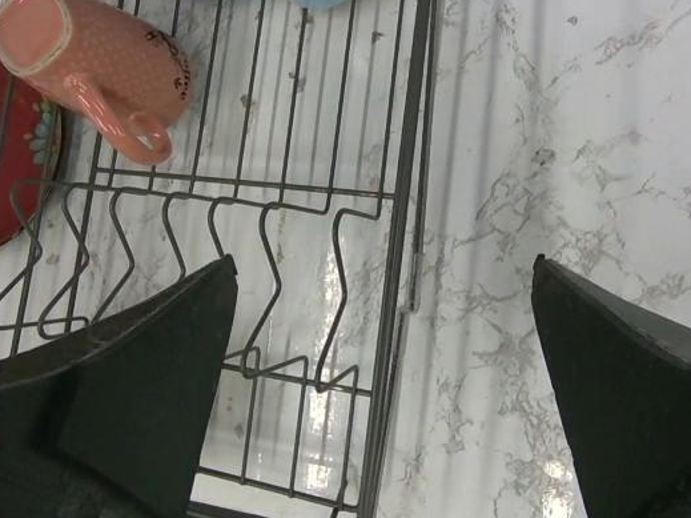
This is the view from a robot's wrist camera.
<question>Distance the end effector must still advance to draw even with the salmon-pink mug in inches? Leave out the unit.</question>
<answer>5.5</answer>
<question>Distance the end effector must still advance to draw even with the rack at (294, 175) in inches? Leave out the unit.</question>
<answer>5.7</answer>
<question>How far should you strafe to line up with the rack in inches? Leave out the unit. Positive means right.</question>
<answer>-2.2</answer>
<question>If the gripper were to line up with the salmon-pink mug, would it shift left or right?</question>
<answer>left</answer>
